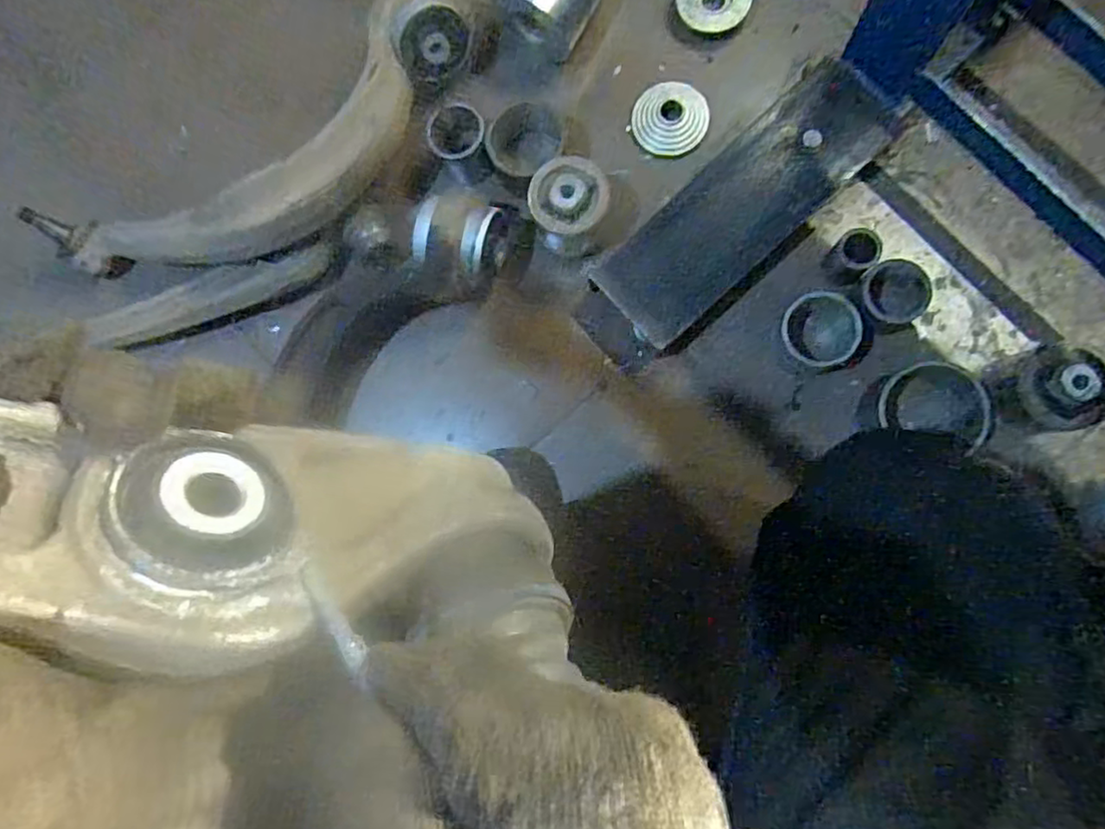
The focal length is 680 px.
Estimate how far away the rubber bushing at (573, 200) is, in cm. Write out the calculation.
Opposite edges: (569, 155), (569, 257)
Real size ≈ 9.7 cm
Size in the image = 257 - 155 = 102 px
Distance = focal length × real size / size in the image = 680 × 9.7 / 102 = 64.7 cm
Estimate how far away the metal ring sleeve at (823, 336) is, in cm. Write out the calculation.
Opposite edges: (779, 330), (866, 330)
Real size ≈ 7.8 cm
Size in the image = 866 - 779 = 87 px
Distance = focal length × real size / size in the image = 680 × 7.8 / 87 = 61.0 cm
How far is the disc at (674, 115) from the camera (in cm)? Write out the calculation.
Opposite edges: (629, 119), (710, 119)
Real size ≈ 8.1 cm
Size in the image = 710 - 629 = 81 px
Distance = focal length × real size / size in the image = 680 × 8.1 / 81 = 68.0 cm
